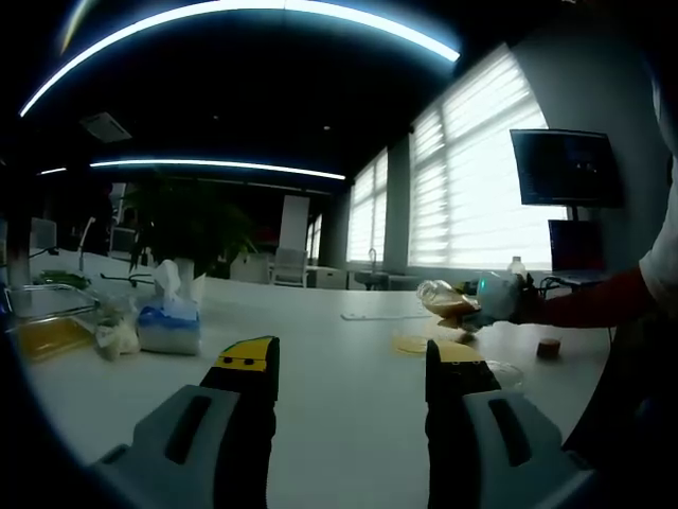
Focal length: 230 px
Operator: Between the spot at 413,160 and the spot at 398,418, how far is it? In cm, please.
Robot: 273.7 cm
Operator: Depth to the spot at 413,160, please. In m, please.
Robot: 2.516 m
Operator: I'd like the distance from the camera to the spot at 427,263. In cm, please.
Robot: 212.3 cm
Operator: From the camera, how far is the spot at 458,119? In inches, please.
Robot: 69.0 in
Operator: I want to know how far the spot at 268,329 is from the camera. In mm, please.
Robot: 500 mm
